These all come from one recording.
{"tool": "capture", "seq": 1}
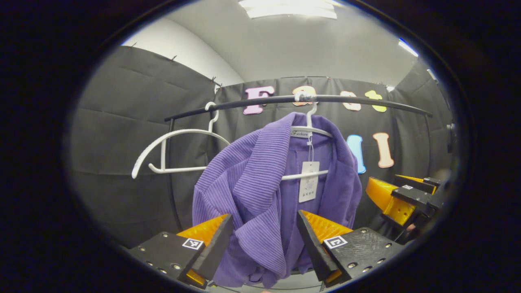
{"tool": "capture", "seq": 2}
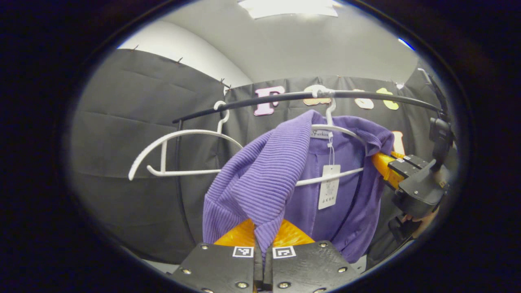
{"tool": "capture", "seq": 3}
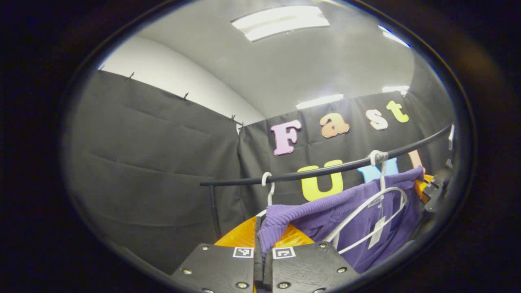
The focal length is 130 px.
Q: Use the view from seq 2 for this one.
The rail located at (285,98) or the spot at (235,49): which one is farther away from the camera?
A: spot at (235,49)
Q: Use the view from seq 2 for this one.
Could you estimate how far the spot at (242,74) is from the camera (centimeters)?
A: 208.5
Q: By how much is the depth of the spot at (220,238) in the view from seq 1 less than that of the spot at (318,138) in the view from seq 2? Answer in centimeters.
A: 12.6
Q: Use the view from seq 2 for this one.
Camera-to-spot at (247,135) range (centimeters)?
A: 101.3
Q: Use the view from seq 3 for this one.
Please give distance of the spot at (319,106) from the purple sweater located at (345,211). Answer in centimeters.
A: 109.8
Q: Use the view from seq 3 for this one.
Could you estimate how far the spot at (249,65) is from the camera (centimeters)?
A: 167.6
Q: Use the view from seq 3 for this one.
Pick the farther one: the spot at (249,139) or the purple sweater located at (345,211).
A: spot at (249,139)
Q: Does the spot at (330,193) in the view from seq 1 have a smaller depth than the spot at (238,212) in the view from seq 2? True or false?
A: false
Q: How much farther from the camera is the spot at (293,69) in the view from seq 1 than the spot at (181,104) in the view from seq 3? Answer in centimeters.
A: 113.1
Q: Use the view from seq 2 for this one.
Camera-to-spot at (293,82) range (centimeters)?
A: 100.1
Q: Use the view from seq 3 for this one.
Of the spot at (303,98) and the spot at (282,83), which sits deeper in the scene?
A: spot at (303,98)
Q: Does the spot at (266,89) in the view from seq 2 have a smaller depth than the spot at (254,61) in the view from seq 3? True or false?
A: true
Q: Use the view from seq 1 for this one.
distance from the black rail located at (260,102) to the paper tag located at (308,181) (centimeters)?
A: 23.1
